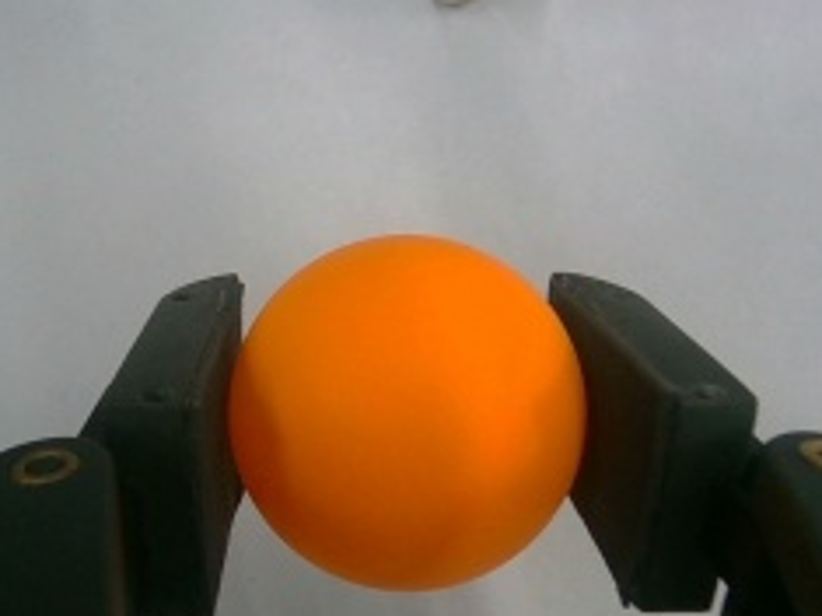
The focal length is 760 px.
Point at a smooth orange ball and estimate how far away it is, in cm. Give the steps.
Pixel: (407, 390)
Opposite edges: (283, 287), (533, 536)
Size in pixels = √((533 - 283)² + (536 - 287)²) = 353 px
Real size ≈ 4.2 cm
Distance = focal length × real size / size in pixels = 760 × 4.2 / 353 = 9.0 cm
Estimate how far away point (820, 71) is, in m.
0.174
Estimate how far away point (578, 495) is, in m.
0.098
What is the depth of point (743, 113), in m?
0.173
